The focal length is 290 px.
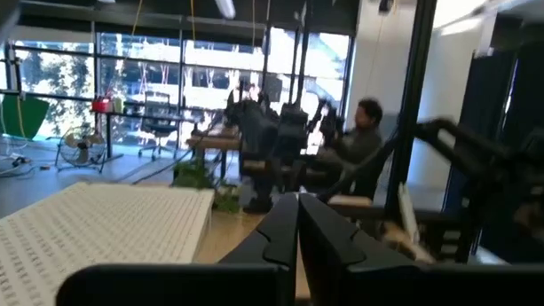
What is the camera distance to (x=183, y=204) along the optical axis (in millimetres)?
407

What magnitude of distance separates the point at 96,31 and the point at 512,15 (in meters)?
5.254

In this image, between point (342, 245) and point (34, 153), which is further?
point (34, 153)

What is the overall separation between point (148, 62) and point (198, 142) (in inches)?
111.87

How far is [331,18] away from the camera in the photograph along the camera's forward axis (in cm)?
401.2

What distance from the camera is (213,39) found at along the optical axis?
426.0 centimetres

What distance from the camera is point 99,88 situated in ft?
14.052

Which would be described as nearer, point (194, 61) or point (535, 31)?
point (535, 31)

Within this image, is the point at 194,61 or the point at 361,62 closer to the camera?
the point at 361,62

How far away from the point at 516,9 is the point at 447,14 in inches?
29.18

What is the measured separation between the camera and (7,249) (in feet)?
0.837

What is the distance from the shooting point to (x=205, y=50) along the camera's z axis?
14.033 feet

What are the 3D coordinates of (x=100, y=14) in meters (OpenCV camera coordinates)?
(-2.478, -2.001, 4.156)

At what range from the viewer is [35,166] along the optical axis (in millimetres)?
3670

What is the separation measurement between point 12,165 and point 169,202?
4327mm

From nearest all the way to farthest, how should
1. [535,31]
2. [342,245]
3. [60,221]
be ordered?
[342,245]
[60,221]
[535,31]

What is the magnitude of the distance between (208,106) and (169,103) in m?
0.589

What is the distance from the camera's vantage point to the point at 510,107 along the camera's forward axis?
239.1cm

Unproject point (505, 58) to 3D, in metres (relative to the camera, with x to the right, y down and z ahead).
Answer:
(2.035, -0.820, 2.492)

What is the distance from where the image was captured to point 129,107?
4.341 metres

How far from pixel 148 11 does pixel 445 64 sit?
13.580ft

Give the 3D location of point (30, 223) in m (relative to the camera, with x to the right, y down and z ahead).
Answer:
(-0.263, 0.076, 0.308)

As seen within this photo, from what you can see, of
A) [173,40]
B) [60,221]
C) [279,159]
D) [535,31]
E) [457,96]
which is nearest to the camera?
[60,221]
